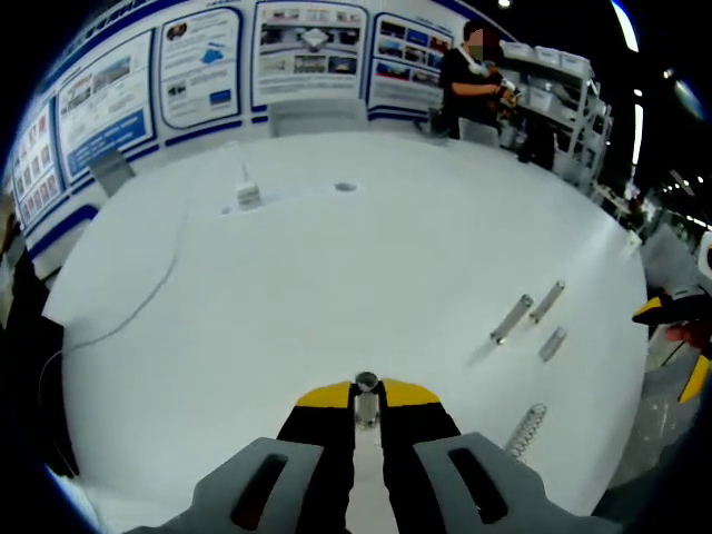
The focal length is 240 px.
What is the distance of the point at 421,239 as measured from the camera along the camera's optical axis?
304 mm

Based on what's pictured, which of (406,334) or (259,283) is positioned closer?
(406,334)

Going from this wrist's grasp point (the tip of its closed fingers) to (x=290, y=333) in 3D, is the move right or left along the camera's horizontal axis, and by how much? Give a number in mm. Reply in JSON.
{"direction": "left", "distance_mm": 62}

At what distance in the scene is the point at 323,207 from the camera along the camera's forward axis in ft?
1.132

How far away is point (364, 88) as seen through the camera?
1.651 metres

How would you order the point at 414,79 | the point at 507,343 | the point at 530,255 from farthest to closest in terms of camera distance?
the point at 414,79 → the point at 530,255 → the point at 507,343

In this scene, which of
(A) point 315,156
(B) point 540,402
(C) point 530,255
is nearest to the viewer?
(B) point 540,402

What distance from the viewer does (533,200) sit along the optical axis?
52.1 centimetres

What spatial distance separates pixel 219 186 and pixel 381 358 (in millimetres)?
450

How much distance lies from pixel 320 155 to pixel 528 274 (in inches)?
21.41

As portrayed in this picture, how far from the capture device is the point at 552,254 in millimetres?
323

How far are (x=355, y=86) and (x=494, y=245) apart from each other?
6.794 feet

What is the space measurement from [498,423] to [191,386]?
0.808 ft

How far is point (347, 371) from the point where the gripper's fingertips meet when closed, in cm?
5.7

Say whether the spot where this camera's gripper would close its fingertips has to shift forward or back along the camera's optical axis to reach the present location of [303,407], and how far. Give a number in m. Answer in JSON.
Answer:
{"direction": "back", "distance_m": 0.035}

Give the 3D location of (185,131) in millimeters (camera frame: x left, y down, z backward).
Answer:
(1382, -1113, -1232)

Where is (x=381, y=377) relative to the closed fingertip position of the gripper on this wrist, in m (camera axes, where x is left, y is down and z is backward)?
(-0.012, 0.021, -0.051)

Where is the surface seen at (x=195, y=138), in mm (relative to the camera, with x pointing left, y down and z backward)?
(1319, -1074, -1322)

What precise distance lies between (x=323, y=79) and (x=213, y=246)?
1977 mm

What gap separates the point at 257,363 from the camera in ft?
0.539

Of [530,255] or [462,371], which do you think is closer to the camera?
[462,371]

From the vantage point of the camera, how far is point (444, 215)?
0.363m

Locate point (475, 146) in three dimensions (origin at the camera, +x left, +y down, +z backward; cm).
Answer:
(-63.4, -69.2, -105.1)

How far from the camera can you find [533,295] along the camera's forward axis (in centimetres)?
24.3

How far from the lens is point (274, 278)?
0.761ft

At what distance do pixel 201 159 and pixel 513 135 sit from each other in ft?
8.743

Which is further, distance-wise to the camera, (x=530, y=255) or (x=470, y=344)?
(x=530, y=255)
